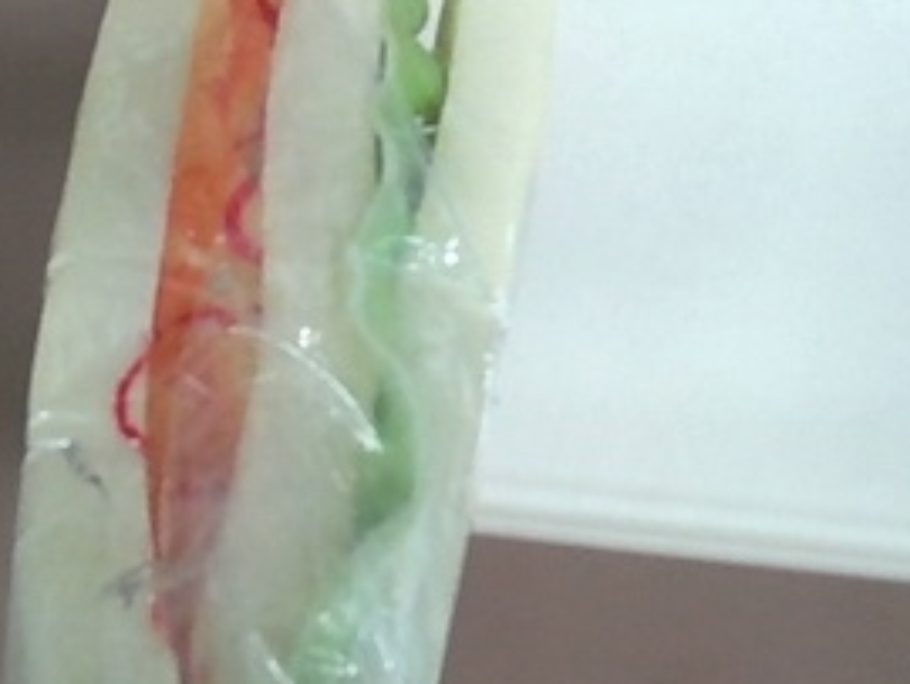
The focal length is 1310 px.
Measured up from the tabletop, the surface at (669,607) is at 0 millimetres.
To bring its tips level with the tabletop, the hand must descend 290 millimetres.
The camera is 426 millimetres above the tabletop.
